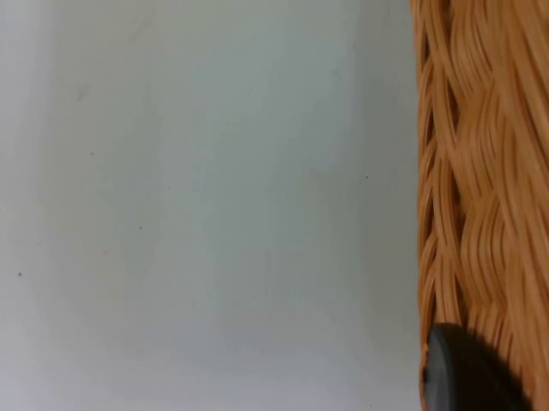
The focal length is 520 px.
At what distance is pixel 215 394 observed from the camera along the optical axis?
0.281m

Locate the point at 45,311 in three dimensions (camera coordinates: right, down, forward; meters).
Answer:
(-0.113, 0.047, 0.259)

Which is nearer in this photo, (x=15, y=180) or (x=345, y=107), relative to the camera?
(x=15, y=180)

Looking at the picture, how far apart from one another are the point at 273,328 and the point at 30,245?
0.442 ft

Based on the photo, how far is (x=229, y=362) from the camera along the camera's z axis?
287 millimetres

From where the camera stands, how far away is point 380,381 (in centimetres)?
31.8

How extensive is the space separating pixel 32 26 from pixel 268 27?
135mm

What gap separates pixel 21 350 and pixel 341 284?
0.577 ft

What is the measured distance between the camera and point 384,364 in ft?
1.053

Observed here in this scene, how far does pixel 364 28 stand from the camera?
1.181 ft

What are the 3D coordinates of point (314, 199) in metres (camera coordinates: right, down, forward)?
(0.023, -0.009, 0.324)

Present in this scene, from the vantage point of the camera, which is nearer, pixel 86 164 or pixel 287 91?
pixel 86 164

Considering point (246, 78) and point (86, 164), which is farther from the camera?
point (246, 78)

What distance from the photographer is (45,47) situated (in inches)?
11.09

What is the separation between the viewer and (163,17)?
1.014ft

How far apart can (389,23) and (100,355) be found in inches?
11.13

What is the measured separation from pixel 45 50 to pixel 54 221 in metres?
0.092

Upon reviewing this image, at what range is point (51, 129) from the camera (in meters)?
0.275

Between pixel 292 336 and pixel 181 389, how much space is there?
6.8 centimetres

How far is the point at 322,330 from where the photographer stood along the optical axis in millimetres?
310

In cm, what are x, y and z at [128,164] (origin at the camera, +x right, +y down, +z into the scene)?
(-8.1, -2.7, 28.6)
